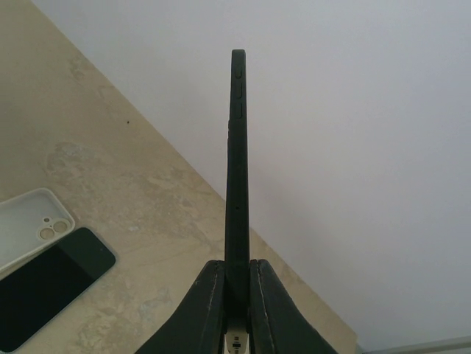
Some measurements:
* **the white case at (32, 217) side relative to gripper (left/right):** Left.
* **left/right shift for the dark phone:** 23.1 centimeters left.
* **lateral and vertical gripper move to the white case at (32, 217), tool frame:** 26.6 centimeters left, 13.8 centimeters down.
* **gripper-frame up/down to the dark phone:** 19.1 centimeters down.
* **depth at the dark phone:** 32.7 centimeters.
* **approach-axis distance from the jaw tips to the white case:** 23.2 centimeters.
